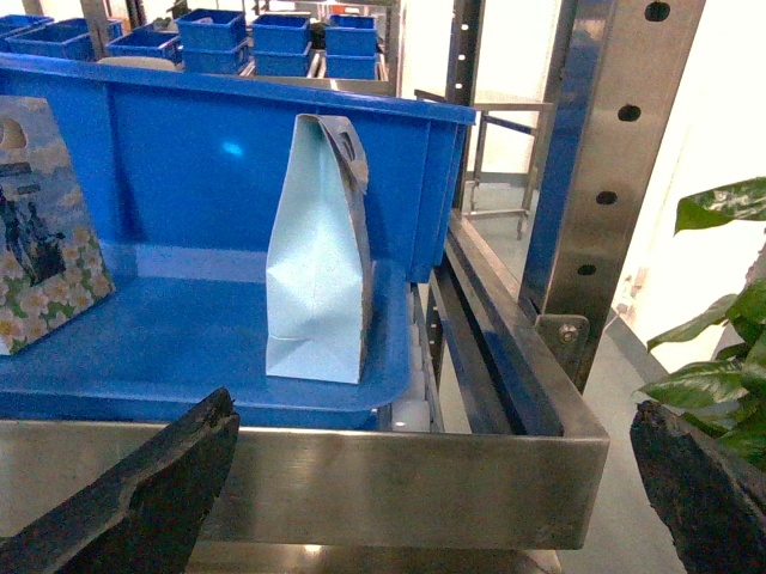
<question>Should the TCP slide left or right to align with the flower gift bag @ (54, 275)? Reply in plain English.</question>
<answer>Compared with the jaws, the flower gift bag @ (54, 275) is off to the left.</answer>
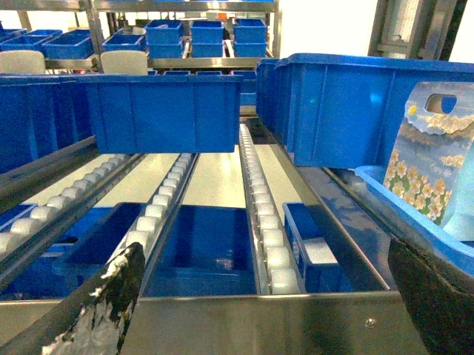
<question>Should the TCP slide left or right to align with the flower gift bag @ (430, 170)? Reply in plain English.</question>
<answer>Compared with the jaws, the flower gift bag @ (430, 170) is off to the right.</answer>
